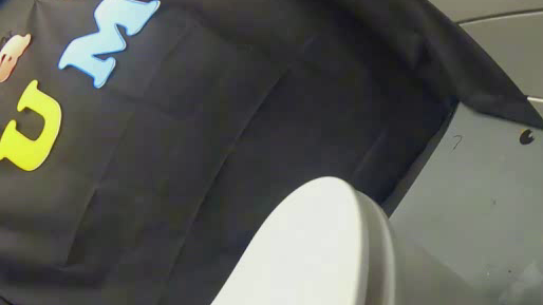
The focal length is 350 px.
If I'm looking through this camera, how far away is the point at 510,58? The point at 510,58 has a depth from the camera of 10.3 in.
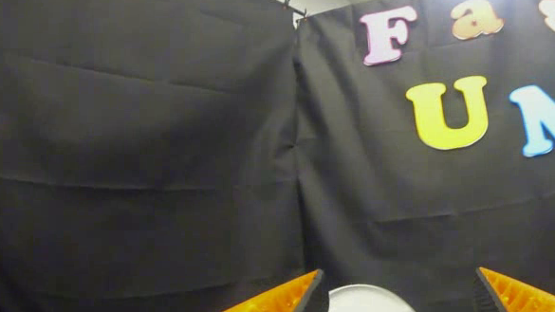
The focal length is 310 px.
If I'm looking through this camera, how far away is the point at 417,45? The point at 417,45 has a depth from the camera of 48.4 in.
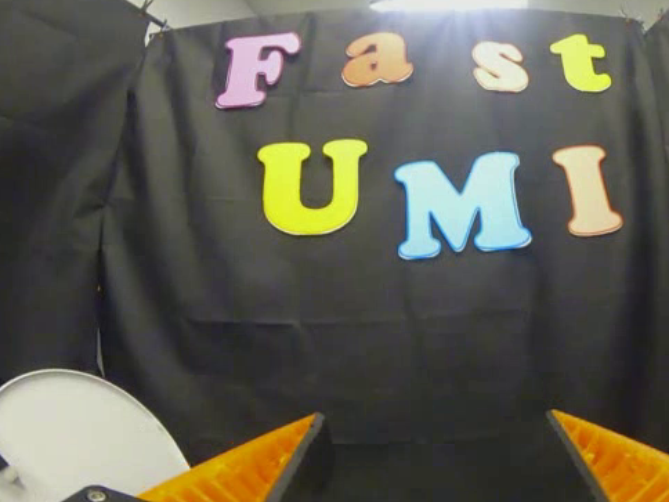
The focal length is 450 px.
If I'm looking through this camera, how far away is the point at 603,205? The point at 603,205 has a depth from the camera of 42.8 in.
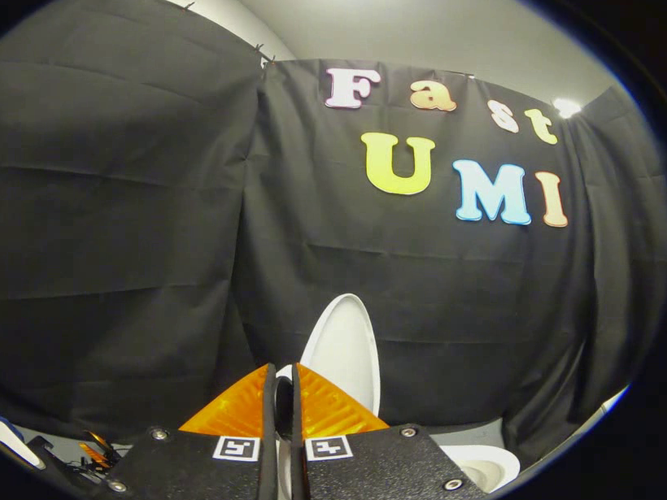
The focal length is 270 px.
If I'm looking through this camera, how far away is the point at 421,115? The point at 421,115 has a depth from the camera of 44.2 in.
